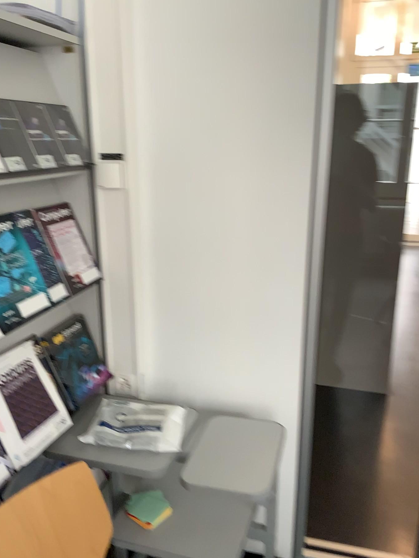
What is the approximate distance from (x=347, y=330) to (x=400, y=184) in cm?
96

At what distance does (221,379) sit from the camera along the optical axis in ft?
5.71

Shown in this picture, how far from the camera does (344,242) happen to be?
3051 millimetres

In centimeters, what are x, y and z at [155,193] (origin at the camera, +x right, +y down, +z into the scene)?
(-18, -28, 163)

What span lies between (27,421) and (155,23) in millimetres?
1206

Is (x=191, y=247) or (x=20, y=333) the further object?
(x=191, y=247)

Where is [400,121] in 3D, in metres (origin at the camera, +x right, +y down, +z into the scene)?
(1.08, -0.89, 2.81)

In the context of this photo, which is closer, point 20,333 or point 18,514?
point 18,514

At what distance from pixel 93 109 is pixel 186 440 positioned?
1046 millimetres

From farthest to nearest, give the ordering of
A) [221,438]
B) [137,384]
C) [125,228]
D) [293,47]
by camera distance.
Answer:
[137,384]
[125,228]
[221,438]
[293,47]

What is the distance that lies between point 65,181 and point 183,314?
587 mm

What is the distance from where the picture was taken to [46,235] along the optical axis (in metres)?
1.41

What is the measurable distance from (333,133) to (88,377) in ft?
4.24

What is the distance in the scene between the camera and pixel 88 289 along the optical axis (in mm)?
1676

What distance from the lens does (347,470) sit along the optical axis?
2.51 m

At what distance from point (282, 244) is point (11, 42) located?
95cm

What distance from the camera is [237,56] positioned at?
1442mm

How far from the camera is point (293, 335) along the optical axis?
1619mm

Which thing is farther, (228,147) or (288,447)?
(288,447)

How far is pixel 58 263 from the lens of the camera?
4.66 ft

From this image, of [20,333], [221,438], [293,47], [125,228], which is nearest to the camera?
[20,333]

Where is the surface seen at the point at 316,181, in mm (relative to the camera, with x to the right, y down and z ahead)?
(318, -288, 1471)

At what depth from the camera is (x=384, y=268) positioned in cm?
304
